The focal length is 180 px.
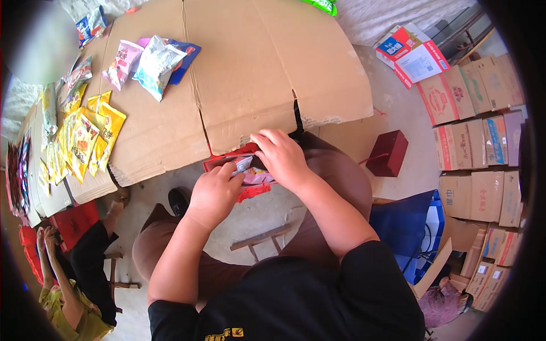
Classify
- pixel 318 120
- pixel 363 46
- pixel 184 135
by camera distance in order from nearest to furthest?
pixel 184 135, pixel 318 120, pixel 363 46

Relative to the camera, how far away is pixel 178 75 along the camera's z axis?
0.33m

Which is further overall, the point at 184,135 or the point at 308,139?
the point at 308,139

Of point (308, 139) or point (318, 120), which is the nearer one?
point (318, 120)

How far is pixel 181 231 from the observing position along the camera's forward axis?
286mm

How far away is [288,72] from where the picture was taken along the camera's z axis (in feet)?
1.31

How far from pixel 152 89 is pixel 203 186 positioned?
0.25 meters

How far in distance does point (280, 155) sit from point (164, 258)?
1.045 feet

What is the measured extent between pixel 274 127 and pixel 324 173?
6.75 inches

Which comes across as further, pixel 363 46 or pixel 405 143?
pixel 363 46

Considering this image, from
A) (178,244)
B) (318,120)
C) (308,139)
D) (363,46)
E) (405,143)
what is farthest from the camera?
(363,46)

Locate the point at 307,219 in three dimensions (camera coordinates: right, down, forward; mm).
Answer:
(121, 164, 484)

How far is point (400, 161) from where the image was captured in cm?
77.4

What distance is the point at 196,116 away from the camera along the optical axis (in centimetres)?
35.1

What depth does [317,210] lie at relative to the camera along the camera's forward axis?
34.7cm

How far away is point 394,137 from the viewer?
0.81 meters

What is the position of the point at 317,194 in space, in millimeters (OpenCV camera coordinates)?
(106, 62, 343)

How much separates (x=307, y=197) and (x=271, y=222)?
0.55 meters

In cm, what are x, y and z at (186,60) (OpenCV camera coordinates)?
(-18.6, -24.3, 32.9)

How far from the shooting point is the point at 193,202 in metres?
0.32

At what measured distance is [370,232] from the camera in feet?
1.06

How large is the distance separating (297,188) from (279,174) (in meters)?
0.05

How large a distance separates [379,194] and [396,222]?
26.70 inches
